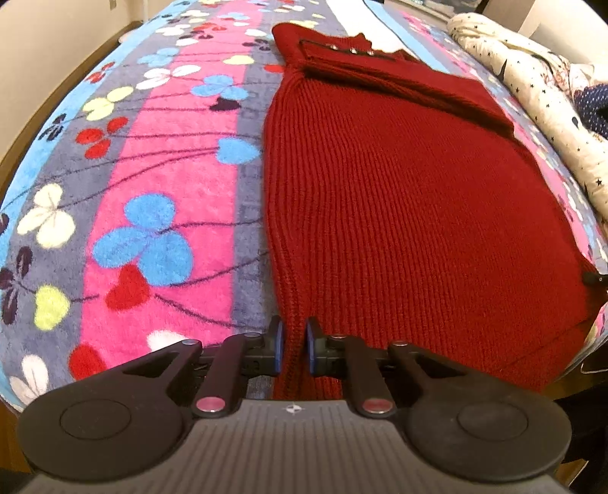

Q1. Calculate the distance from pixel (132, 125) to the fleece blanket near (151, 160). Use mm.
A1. Roughly 65 millimeters

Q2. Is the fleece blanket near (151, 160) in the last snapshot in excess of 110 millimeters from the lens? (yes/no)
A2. Yes

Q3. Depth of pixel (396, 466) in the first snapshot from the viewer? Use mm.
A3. Roughly 40 millimeters

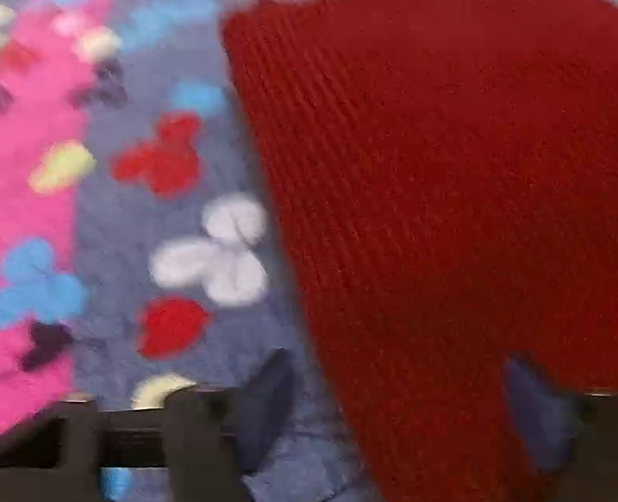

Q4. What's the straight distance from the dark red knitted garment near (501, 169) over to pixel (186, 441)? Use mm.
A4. Roughly 165 millimeters

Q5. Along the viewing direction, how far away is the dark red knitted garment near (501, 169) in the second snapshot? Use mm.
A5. Roughly 209 millimeters

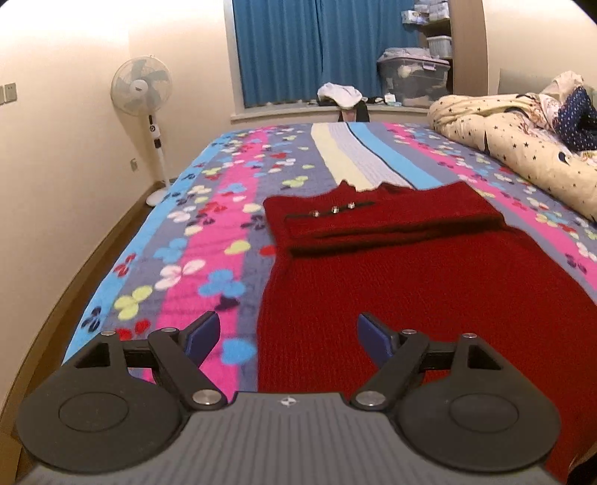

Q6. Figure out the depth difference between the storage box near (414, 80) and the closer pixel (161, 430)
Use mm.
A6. Roughly 1816 millimeters

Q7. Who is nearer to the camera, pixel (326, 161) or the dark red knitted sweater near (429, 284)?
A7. The dark red knitted sweater near (429, 284)

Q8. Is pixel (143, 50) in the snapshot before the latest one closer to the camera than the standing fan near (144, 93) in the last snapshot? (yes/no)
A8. Yes

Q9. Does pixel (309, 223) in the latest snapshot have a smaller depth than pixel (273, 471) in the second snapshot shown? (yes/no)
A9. No

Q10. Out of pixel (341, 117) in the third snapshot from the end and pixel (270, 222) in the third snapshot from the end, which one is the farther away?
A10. Pixel (341, 117) in the third snapshot from the end

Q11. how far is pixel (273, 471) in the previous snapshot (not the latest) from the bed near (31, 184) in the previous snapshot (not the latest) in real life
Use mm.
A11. Roughly 253 millimeters

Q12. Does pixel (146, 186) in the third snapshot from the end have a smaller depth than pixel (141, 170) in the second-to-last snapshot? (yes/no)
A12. Yes

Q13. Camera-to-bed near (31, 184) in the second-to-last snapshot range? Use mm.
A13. Roughly 359 millimeters

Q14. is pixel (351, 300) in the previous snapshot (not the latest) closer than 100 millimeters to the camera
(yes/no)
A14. No

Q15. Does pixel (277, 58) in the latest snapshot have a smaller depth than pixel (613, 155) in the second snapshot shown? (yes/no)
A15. No

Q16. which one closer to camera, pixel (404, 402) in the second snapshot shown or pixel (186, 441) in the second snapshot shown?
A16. Pixel (186, 441) in the second snapshot shown

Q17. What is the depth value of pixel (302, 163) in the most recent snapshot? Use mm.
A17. Roughly 854 millimeters

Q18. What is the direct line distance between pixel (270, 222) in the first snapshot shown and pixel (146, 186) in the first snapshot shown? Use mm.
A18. Roughly 107 millimeters

